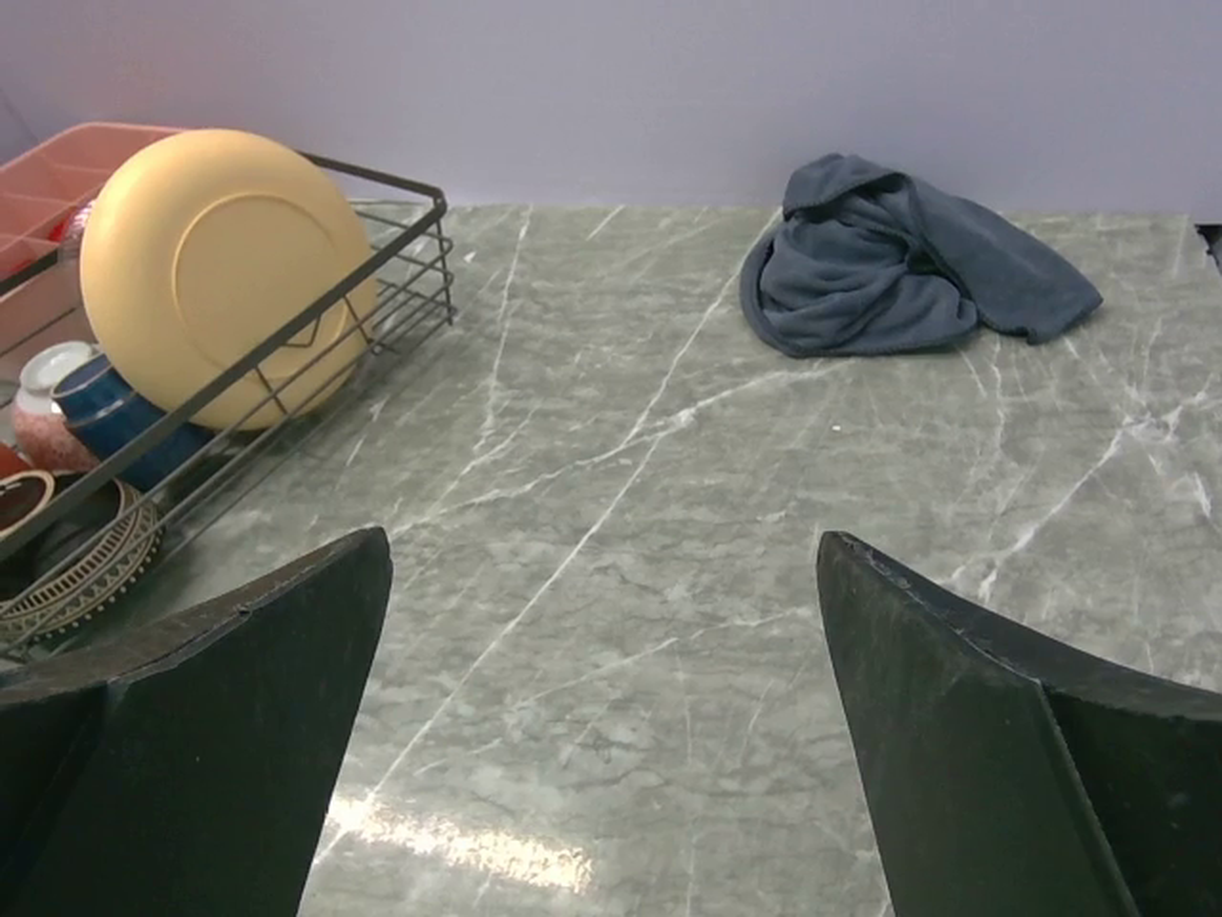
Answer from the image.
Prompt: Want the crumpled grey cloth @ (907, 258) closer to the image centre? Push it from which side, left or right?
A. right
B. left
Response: A.

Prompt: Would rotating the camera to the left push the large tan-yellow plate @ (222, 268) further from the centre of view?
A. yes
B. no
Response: B.

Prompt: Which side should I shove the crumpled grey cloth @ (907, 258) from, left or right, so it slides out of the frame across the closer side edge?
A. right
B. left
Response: B.

